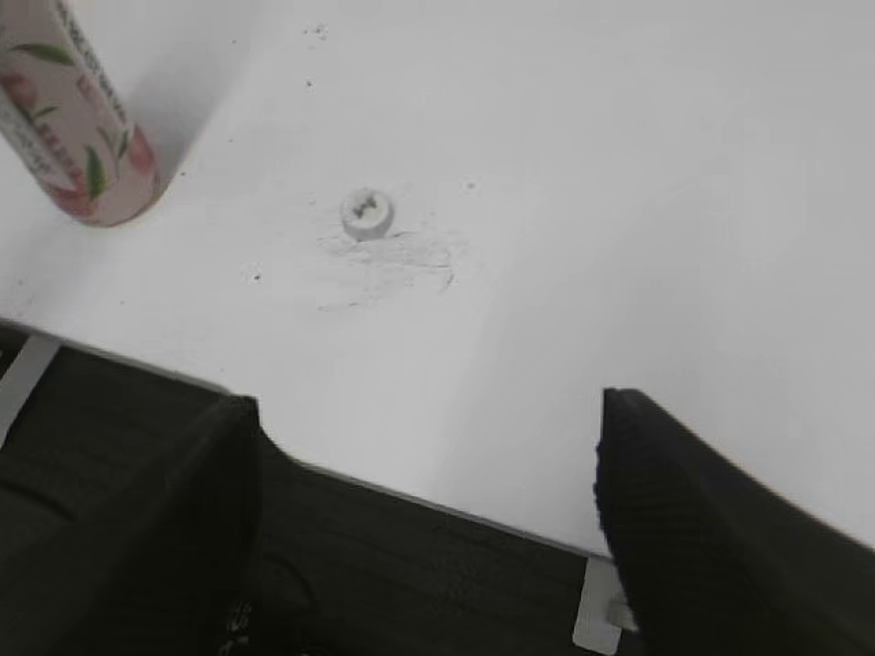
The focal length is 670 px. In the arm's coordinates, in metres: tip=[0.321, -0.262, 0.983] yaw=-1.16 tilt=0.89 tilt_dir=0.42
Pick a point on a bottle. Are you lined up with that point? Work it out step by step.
Bottle: pixel (71, 130)
Spot straight below the gripper: (427, 616)
Offset right in the picture ~ -0.181 m
Offset up in the picture ~ 0.205 m
Picture right, in the arm's axes = (cos(yaw), sin(yaw)) = (cos(-1.16), sin(-1.16)) = (0.399, -0.917)
Picture up, in the arm's axes = (-sin(yaw), cos(yaw)) = (0.917, 0.399)
Move = offset right * picture right + offset up * picture up = -0.181 * (0.399, -0.917) + 0.205 * (0.917, 0.399) = (0.116, 0.248) m
Goal = tip + move = (0.321, -0.262) + (0.116, 0.248) = (0.437, -0.014) m
Length of the move = sqrt(0.116**2 + 0.248**2) = 0.274 m
Lined up (within 0.02 m)? 0.274 >= 0.02, so no
